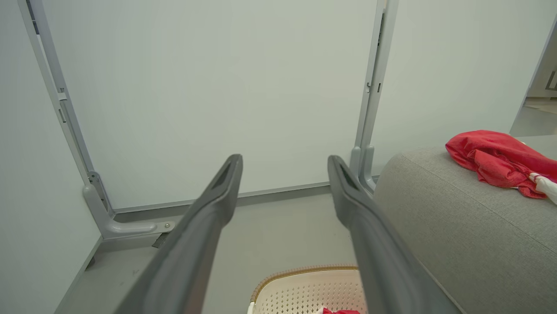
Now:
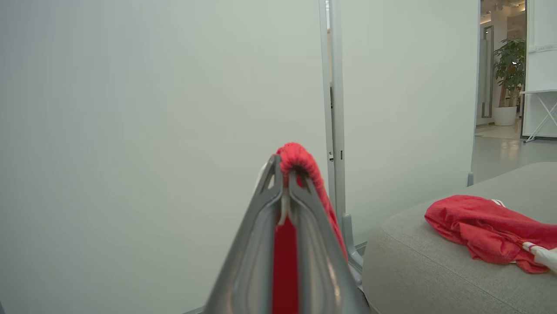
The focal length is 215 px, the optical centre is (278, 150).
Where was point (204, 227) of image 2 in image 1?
[245, 132]
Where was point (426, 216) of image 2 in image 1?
[447, 145]
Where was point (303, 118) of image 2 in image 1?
[349, 43]
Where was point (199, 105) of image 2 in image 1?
[252, 15]
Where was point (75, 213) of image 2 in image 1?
[144, 100]
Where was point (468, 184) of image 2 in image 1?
hidden
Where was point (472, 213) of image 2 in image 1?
[492, 143]
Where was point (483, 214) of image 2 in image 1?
[501, 145]
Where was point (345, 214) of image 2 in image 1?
[369, 146]
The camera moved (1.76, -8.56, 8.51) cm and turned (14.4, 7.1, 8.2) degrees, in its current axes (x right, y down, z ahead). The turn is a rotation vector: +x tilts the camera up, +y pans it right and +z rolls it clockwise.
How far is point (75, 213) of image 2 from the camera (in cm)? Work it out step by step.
Same point in image 1: (144, 100)
Lens distortion: too large to triangulate
Depth ≈ 50.2 cm
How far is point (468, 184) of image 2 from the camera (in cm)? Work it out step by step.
Same point in image 1: hidden, so can't triangulate
Depth ≈ 119.2 cm
